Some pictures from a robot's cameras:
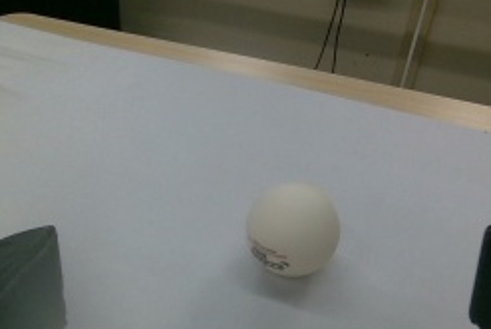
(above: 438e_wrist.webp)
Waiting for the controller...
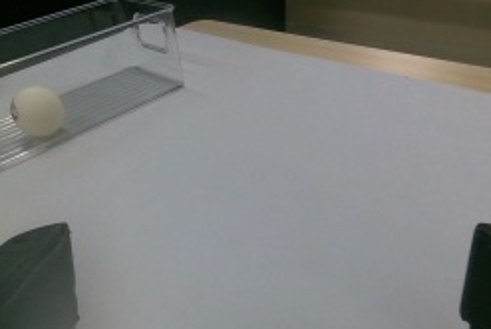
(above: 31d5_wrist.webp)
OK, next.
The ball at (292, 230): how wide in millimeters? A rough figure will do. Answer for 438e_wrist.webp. About 38 mm, judging by the image.
